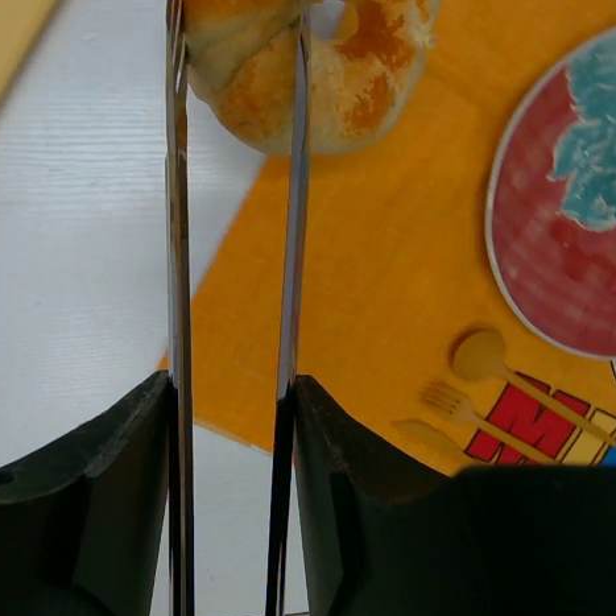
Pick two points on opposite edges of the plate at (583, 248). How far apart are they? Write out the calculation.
Real size ≈ 19.5 cm
Edges: (583, 45), (583, 354)
Size in pixels = 354 − 45 = 309 px
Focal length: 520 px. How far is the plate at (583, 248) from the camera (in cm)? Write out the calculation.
Depth = focal length × real size / size in pixels = 520 × 19.5 / 309 = 32.8 cm
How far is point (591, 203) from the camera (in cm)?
34.4
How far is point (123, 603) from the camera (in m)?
0.088
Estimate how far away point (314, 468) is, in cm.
9.2
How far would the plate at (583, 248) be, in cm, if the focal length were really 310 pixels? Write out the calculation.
Depth = focal length × real size / size in pixels = 310 × 19.5 / 309 = 19.6 cm
